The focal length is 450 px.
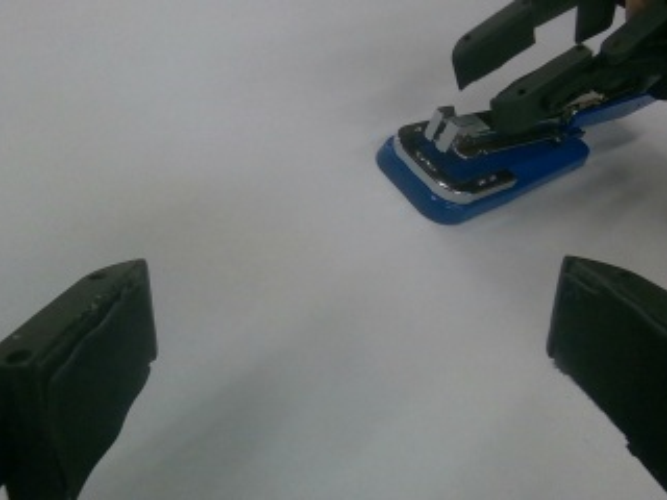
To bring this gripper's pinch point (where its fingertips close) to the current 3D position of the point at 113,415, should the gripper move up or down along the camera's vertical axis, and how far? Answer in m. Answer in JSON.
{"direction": "down", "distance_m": 0.021}

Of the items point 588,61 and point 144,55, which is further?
point 144,55

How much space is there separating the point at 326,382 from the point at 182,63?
0.197m

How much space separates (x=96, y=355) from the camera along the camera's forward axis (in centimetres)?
7.0

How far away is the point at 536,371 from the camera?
17.8 cm

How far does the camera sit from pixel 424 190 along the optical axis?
0.216 meters

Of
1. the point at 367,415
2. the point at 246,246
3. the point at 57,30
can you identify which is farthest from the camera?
the point at 57,30

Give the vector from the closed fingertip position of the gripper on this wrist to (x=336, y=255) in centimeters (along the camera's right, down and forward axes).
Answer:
(-0.2, -0.5, 7.5)

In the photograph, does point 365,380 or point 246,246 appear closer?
point 365,380

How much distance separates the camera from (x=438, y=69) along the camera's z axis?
32.0cm

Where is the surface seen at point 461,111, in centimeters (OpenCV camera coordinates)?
(8.0, -8.7, 29.0)

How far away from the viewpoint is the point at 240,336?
0.155 meters

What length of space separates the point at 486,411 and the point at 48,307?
14.3 cm

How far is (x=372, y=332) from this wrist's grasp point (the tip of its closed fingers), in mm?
62

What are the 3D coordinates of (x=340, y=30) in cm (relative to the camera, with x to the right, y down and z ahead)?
(0.5, -15.7, 32.3)

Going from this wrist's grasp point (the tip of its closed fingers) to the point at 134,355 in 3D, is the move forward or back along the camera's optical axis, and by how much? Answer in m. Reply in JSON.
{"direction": "back", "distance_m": 0.032}

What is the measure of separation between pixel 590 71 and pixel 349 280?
0.134 metres

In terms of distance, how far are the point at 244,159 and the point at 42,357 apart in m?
0.164

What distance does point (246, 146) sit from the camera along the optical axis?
8.60 inches

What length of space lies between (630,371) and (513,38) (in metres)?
0.193

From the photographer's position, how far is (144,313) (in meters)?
0.086

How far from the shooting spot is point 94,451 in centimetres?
7.0

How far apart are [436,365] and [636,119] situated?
0.961ft

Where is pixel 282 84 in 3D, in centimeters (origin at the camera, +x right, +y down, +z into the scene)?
(-3.0, -9.6, 26.0)

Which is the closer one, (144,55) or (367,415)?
(367,415)

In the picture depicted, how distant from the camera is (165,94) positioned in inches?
8.98

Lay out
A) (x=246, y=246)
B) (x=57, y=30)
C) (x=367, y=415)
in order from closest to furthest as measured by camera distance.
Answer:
(x=367, y=415)
(x=246, y=246)
(x=57, y=30)
